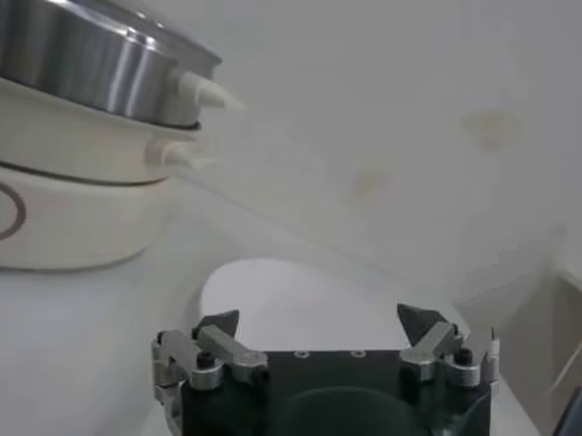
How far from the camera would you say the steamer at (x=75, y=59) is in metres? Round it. It's about 0.27 meters away.
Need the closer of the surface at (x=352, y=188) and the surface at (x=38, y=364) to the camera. The surface at (x=38, y=364), by the look of it.
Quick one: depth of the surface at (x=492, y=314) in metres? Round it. That's 0.77 meters.
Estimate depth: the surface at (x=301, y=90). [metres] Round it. That's 0.70 meters.
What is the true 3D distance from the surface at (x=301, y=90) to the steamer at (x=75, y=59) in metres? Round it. The distance is about 0.47 meters.
